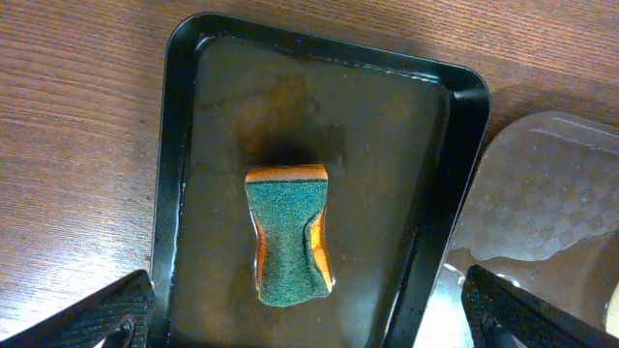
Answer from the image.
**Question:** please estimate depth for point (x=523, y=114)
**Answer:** Maybe 23.3 centimetres.

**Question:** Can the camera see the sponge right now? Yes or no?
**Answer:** Yes.

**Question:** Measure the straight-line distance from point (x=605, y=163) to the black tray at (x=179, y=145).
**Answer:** ~32.5 centimetres

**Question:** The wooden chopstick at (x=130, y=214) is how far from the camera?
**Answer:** I can't find the wooden chopstick in this picture.

